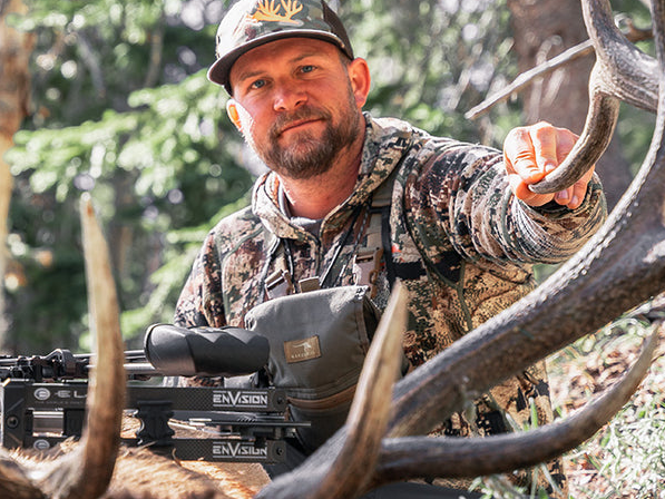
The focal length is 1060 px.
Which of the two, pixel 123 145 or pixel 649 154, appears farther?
pixel 123 145

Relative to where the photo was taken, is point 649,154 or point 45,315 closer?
point 649,154

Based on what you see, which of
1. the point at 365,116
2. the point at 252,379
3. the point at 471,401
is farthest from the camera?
the point at 365,116

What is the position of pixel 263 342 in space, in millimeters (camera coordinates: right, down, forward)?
(-208, 280, 3193)

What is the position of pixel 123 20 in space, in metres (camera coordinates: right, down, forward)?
(-2.01, -2.20, 10.09)

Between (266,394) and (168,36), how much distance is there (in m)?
8.98

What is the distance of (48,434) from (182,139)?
5.16 metres

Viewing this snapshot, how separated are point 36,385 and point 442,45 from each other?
320 inches

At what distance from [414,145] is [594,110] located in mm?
1510

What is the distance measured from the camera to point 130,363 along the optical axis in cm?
356

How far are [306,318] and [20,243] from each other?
934 cm

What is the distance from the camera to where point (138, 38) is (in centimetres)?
861

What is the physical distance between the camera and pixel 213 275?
497 cm

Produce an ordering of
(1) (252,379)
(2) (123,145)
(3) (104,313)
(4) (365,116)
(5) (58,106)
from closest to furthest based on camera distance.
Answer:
1. (3) (104,313)
2. (1) (252,379)
3. (4) (365,116)
4. (2) (123,145)
5. (5) (58,106)

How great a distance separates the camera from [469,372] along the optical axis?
2.52 meters

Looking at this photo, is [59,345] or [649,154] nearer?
[649,154]

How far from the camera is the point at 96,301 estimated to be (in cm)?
185

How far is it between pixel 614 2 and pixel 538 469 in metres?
6.38

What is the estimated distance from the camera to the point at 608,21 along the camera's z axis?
10.00ft

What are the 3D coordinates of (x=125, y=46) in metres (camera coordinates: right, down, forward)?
(-2.22, -2.19, 11.31)

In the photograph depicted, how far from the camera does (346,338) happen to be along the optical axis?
3679 millimetres

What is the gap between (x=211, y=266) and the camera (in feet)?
16.3

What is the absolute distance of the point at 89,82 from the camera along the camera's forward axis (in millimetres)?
12819
